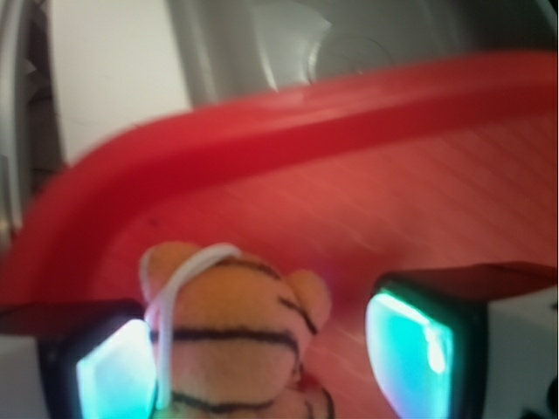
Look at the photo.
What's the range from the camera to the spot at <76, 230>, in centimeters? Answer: 7.3 cm
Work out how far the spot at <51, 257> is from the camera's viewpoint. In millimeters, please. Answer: 71 mm
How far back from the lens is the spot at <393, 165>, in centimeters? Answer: 8.8 cm
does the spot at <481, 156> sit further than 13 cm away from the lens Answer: Nope
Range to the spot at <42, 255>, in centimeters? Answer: 6.9 cm
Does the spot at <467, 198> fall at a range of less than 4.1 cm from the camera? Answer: Nope
